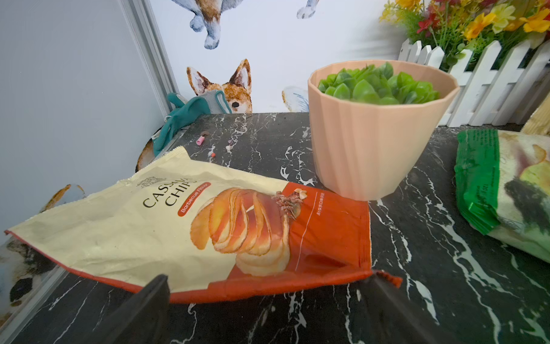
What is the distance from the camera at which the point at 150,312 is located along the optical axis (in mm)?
81

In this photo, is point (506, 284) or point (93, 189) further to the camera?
point (93, 189)

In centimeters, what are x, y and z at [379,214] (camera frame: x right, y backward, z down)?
(12.0, -23.8, 4.5)

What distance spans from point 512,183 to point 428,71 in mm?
136

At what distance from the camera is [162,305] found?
0.090 m

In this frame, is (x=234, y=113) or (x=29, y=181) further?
(x=234, y=113)

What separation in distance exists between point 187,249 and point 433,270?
227 mm

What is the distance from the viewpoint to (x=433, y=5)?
276 millimetres

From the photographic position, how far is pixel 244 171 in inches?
11.25

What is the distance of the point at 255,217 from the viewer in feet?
0.674

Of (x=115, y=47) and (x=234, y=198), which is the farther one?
(x=115, y=47)

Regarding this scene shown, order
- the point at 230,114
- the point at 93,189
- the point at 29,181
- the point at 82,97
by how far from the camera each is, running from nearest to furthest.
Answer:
the point at 29,181 → the point at 82,97 → the point at 93,189 → the point at 230,114

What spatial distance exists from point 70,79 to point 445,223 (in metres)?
0.499

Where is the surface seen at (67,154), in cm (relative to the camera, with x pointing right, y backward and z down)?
(-28.7, -27.5, -2.3)

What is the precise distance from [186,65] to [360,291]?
493 mm

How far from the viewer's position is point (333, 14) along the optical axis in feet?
1.199

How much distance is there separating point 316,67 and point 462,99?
25.0cm

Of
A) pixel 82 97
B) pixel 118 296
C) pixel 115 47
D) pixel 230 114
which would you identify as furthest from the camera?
pixel 230 114

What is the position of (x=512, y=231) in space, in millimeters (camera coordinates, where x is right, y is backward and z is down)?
(219, -193, 51)

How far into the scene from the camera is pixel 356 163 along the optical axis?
20.8 cm

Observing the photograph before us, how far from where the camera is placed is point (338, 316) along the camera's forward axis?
16.8 cm

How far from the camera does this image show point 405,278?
186 millimetres

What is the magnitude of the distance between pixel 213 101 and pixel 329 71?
0.305m
